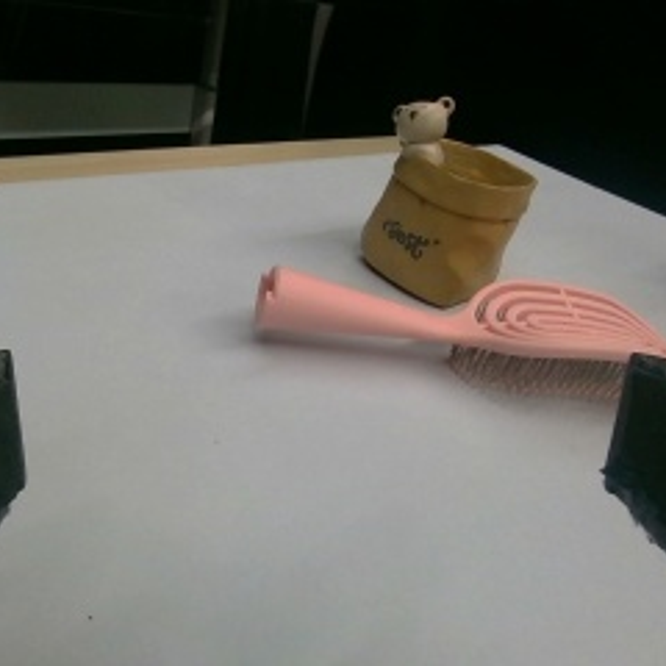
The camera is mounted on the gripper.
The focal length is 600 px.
The yellow container measures 7.4cm across.
Of the pair the yellow container and the handle, the one farther out is the yellow container.
Looking through the camera, the little toy bear is about 32.7cm away.
From the viewpoint of this photo, the pink hairbrush is 28.5cm away.
